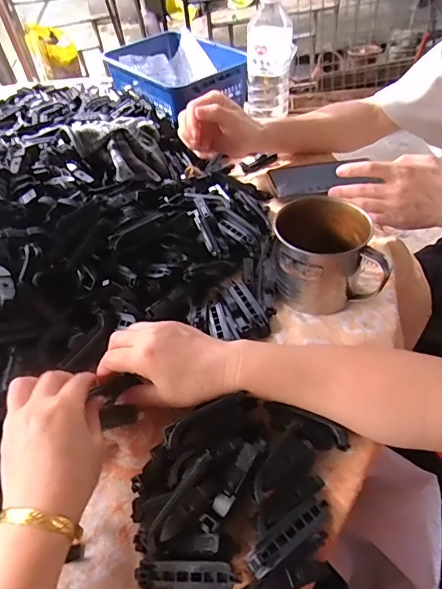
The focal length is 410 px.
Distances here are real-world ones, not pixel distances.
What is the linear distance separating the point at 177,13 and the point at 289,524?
283.5 cm

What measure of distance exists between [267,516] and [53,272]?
29.9 cm

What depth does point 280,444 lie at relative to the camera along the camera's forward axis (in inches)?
12.78

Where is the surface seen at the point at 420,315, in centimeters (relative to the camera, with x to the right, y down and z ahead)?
(26.9, 2.8, 55.8)

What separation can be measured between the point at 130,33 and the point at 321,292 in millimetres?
2621

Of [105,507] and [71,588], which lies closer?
[71,588]

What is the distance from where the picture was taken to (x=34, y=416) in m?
0.292

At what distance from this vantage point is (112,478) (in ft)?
1.132

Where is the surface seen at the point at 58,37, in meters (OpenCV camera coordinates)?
(-0.659, -1.040, 1.671)

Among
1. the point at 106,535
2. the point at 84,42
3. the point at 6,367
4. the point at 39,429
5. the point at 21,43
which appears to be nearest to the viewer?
the point at 39,429

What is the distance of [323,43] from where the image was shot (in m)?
1.697

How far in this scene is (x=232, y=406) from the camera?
1.081 ft

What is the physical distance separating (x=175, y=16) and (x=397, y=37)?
147.5 centimetres

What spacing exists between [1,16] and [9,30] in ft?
0.166

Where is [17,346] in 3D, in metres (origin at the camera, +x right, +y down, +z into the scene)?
(-0.184, 0.047, 0.374)

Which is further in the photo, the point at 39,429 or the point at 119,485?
the point at 119,485

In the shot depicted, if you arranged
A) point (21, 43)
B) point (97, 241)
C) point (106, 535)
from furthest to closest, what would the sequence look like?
point (21, 43) > point (97, 241) > point (106, 535)

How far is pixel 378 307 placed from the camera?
1.443ft

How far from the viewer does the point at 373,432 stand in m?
0.338

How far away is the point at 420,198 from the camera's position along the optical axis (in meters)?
0.502

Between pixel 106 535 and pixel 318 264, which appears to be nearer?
pixel 106 535

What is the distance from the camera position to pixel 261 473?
0.309 meters
